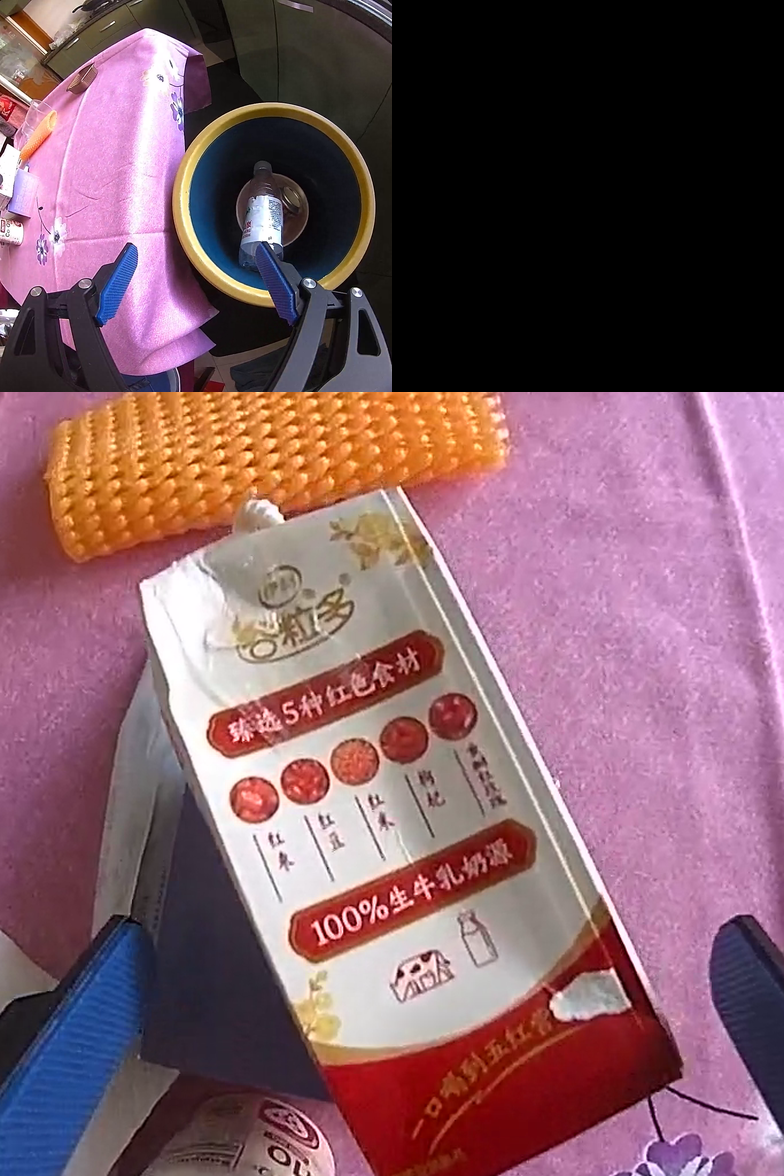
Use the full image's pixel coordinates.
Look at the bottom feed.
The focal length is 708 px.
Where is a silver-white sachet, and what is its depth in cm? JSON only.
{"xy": [133, 809], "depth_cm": 16.7}
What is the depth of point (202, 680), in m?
0.109
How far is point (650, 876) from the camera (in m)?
0.197
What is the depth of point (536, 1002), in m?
0.103
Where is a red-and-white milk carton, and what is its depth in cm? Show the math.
Pixel: (403, 854)
Edges: (246, 913), (546, 767)
Size in pixels = sqrt((546 - 246)**2 + (913 - 767)**2) = 334 px
Actual size ~ 5.1 cm
Depth = focal length * actual size / size in pixels = 708 * 5.1 / 334 = 10.8 cm
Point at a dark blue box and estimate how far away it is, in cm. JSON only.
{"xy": [220, 969], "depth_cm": 13.2}
